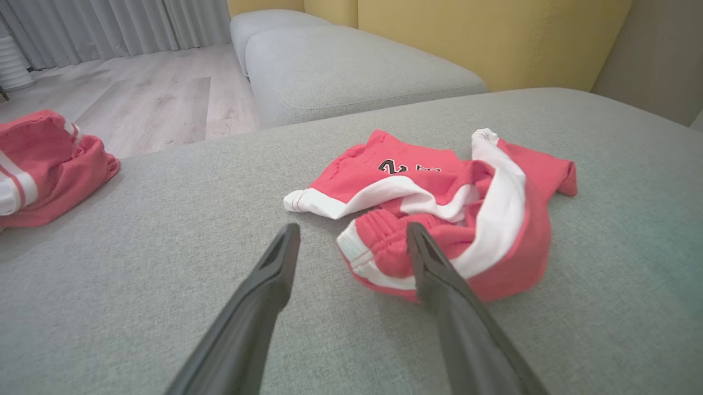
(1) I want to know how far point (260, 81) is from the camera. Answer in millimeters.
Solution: 853 mm
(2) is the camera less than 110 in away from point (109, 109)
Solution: yep
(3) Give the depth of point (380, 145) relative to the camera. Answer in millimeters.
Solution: 280 mm
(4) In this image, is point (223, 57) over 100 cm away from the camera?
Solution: yep
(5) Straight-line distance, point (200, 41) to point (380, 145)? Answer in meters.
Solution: 3.585 m
